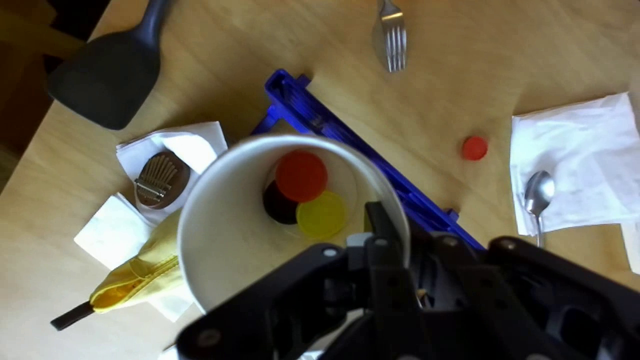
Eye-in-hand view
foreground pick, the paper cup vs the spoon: The paper cup.
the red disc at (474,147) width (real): 3.4 centimeters.
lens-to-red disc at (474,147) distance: 47.6 centimeters.
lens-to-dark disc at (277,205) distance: 22.7 centimeters.
